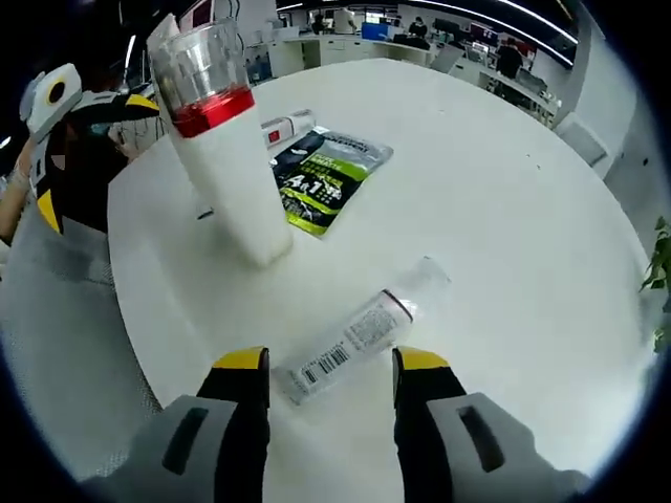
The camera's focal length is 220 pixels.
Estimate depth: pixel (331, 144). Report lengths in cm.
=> 25.5 cm
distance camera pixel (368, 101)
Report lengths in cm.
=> 35.0 cm
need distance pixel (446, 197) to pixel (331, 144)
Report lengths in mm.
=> 151 mm
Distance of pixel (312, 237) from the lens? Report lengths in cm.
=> 18.4 cm
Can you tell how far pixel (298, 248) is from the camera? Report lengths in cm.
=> 17.9 cm
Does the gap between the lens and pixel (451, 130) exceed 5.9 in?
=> Yes
